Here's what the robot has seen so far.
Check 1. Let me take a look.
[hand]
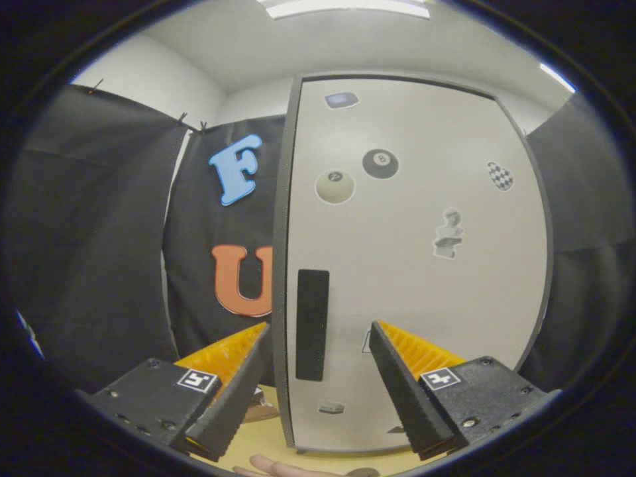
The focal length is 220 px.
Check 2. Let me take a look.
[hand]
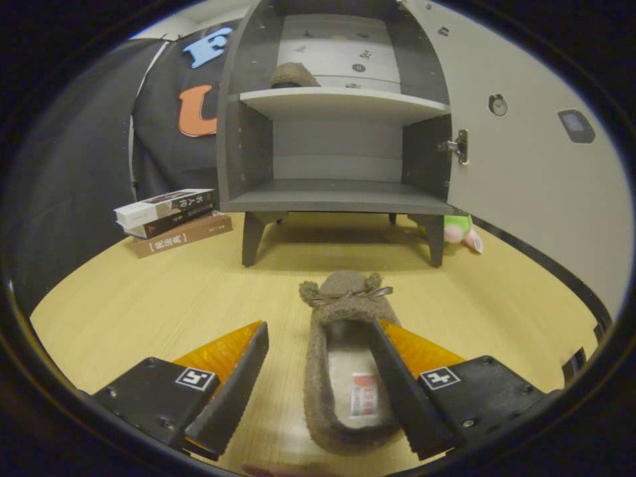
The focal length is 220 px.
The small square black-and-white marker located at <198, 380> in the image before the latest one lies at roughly six centimetres from the camera.
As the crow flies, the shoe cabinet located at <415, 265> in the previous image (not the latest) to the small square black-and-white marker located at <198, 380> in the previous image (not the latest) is twenty-two centimetres.
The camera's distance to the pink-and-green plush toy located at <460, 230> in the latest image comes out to thirty-seven centimetres.
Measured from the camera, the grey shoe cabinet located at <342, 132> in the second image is forty-six centimetres away.
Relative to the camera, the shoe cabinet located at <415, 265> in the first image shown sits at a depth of twenty-one centimetres.
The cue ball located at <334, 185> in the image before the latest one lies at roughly twenty-four centimetres from the camera.
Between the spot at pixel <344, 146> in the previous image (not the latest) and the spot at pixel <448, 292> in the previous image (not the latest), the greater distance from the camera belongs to the spot at pixel <344, 146> in the previous image (not the latest).
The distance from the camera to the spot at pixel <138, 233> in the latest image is thirty-eight centimetres.
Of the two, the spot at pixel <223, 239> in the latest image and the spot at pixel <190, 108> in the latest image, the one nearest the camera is the spot at pixel <223, 239> in the latest image.
